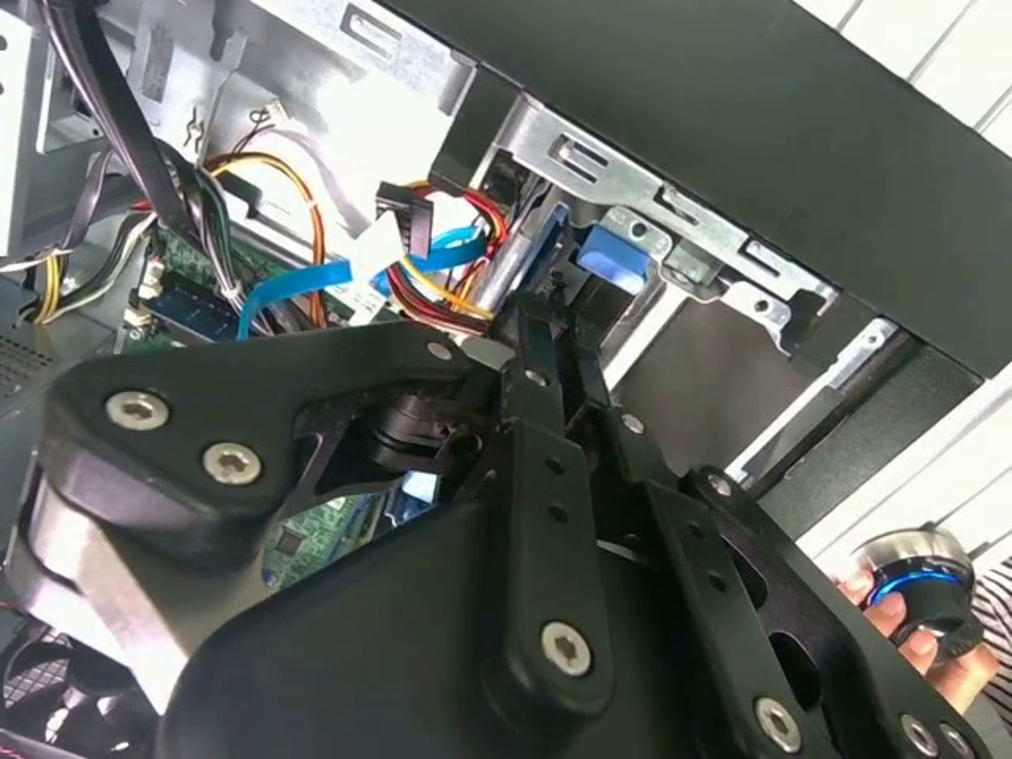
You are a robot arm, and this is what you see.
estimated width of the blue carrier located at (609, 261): 0.011 metres
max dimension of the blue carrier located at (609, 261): 0.017 metres
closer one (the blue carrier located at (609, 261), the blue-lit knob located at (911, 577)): the blue carrier
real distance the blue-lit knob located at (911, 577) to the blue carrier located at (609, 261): 0.347 metres
